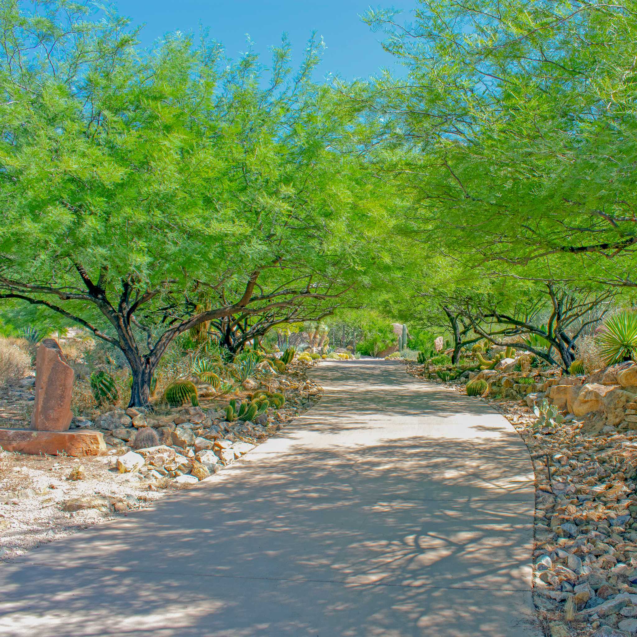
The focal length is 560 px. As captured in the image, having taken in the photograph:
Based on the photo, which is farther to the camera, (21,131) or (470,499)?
(21,131)

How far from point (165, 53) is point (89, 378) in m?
6.57

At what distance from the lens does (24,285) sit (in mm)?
8883

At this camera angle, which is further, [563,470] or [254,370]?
[254,370]

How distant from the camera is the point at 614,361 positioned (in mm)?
11391

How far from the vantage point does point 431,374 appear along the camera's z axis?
2238cm

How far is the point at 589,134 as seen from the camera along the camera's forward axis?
510 centimetres

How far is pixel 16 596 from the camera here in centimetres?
374

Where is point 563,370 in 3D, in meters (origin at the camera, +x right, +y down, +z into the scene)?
(6.26, 1.33, 14.38)

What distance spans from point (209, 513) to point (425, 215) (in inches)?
206

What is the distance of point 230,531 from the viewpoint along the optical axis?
498 cm

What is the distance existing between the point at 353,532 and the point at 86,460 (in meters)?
4.01

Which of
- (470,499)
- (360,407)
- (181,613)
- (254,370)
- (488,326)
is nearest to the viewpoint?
(181,613)

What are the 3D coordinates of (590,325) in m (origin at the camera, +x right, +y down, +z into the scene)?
(9.68, 0.25, 20.00)

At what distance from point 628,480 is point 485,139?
13.3ft

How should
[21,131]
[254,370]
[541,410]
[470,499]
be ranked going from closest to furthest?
[470,499]
[21,131]
[541,410]
[254,370]

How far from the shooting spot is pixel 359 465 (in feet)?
24.3

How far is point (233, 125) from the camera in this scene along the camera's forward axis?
9.58m

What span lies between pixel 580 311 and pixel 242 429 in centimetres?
1155

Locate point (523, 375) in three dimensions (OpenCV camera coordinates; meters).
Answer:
(5.58, 1.55, 15.31)

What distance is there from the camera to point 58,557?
4.41 m

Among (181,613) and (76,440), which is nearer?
(181,613)

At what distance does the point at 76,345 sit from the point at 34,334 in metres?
5.63
